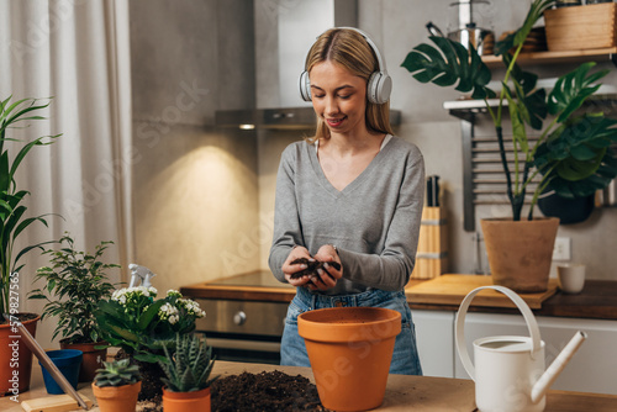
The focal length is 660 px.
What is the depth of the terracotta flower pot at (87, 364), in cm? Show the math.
Endpoints: (60, 347), (107, 347)
True size ≈ 9.5 cm
Size in the image = 107 - 60 = 47 px
Depth = focal length · true size / size in the image = 660 · 9.5 / 47 = 133.4 cm
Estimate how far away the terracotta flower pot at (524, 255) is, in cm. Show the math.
Endpoints: (480, 223), (559, 223)
True size ≈ 27.3 cm
Size in the image = 559 - 480 = 79 px
Depth = focal length · true size / size in the image = 660 · 27.3 / 79 = 228.1 cm
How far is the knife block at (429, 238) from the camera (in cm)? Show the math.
Endpoints: (441, 206), (428, 279)
True size ≈ 31.7 cm
Size in the image = √((441 - 428)² + (279 - 206)²) = 74 px
Depth = focal length · true size / size in the image = 660 · 31.7 / 74 = 282.7 cm
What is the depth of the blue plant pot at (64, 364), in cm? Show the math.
Endpoints: (60, 349), (60, 394)
True size ≈ 8.4 cm
Size in the image = 394 - 349 = 45 px
Depth = focal length · true size / size in the image = 660 · 8.4 / 45 = 123.2 cm
